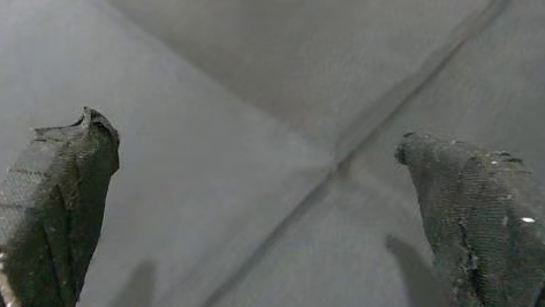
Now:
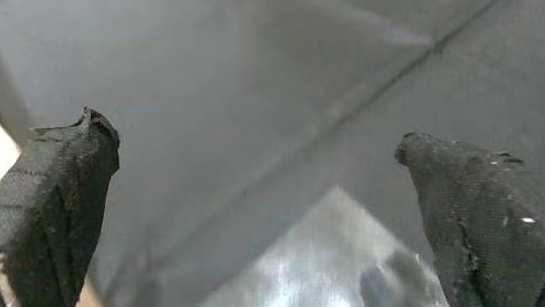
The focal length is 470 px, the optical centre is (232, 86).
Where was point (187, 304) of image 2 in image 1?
out of view
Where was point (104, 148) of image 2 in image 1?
on the gripper
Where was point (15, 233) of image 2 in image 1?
on the gripper
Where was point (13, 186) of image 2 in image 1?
on the gripper
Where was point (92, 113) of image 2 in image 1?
on the gripper
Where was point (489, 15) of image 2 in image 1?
[401, 115]
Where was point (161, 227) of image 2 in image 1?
out of view
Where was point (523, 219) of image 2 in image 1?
on the gripper
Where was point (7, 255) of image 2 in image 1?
on the gripper
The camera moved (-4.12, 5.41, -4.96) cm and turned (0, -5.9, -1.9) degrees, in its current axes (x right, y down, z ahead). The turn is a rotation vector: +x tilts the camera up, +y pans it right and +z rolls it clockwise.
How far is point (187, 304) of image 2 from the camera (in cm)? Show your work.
Same point in image 1: out of view, so can't triangulate
Depth ≈ 17.3 cm
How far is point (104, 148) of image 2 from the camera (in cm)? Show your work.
Same point in image 1: it moves with the camera, so can't triangulate
Depth ≈ 9.4 cm
